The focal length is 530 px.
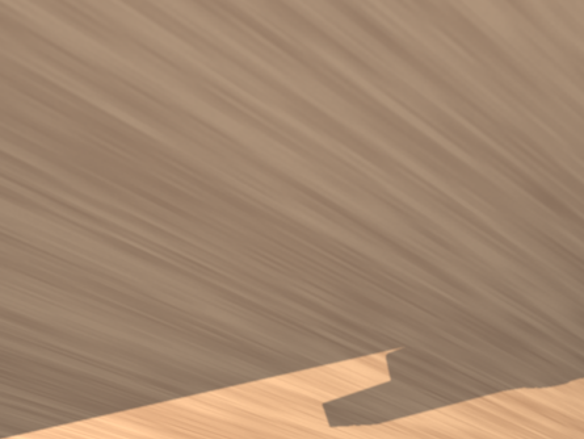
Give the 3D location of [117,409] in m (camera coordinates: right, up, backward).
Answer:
(-0.041, -0.045, -0.122)

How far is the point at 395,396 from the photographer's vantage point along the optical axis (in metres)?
0.12

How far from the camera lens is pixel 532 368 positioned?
4.77 inches

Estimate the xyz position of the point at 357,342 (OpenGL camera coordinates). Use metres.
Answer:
(0.014, -0.027, -0.113)

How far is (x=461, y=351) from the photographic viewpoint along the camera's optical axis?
117 millimetres

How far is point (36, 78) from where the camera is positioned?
0.256 feet

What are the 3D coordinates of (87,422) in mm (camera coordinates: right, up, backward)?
(-49, -49, -125)

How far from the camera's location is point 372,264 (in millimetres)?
101

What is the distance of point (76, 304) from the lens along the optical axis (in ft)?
0.34

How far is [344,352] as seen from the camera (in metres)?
0.12

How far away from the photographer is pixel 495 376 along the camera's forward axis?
0.12 metres

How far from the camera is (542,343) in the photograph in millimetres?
116

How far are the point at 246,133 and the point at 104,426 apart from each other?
0.09 metres
